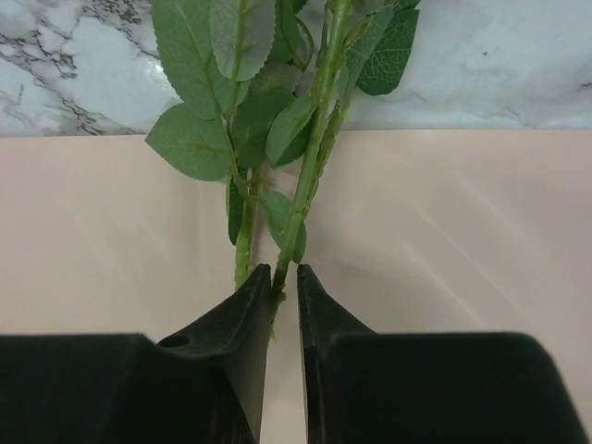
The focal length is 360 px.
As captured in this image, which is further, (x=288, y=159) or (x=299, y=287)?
(x=288, y=159)

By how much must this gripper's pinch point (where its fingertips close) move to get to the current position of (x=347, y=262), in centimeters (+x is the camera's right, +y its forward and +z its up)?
(3.0, 2.8, 0.1)

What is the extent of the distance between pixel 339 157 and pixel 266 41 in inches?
2.51

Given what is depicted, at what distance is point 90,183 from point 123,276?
0.165 ft

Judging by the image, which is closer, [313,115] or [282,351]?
[313,115]

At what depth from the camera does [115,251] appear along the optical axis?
0.188 metres

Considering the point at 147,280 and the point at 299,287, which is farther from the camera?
the point at 147,280

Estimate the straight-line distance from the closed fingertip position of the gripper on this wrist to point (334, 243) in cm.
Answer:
3.7

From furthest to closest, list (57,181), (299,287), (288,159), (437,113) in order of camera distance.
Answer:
(57,181), (437,113), (288,159), (299,287)

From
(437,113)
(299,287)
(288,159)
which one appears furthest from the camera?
(437,113)

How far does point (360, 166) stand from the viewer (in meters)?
0.168

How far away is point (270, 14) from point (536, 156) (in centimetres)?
12.9

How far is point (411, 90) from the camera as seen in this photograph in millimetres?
162

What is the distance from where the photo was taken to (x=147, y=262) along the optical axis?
0.614 feet

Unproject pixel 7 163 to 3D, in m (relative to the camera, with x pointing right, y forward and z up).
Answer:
(-0.151, 0.186, 0.032)

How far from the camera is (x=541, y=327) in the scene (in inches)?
6.82

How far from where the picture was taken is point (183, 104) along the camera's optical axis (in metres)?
0.139

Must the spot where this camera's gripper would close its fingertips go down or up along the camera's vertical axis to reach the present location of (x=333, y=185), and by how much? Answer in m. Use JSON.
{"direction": "up", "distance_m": 0.038}

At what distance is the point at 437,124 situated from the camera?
0.535ft

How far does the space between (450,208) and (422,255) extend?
0.084ft

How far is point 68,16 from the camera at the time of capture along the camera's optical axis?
17.1 cm

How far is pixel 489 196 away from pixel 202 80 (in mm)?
133

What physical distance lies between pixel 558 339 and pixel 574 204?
0.065 m

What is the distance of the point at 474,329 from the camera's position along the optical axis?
177 millimetres

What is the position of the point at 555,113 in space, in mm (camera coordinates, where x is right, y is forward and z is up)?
(113, 157, 49)

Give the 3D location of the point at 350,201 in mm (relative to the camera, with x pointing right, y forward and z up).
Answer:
(24, 172, 11)

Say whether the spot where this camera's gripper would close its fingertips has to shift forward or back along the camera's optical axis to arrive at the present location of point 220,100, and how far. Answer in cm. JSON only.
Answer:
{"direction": "back", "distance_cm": 1.8}
